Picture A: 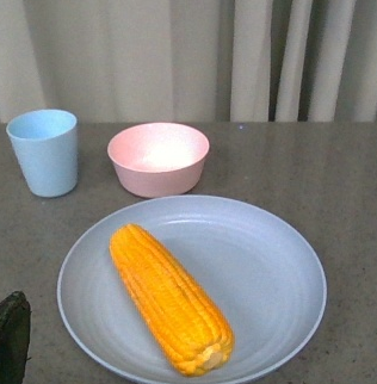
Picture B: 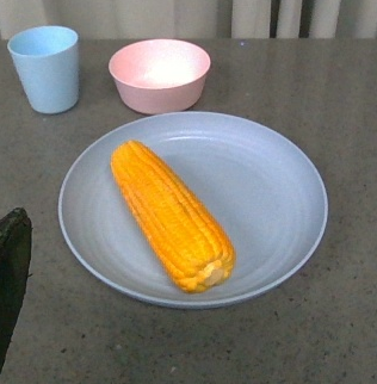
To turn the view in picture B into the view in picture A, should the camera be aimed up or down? up
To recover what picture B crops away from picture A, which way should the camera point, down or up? up
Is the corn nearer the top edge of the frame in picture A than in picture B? no
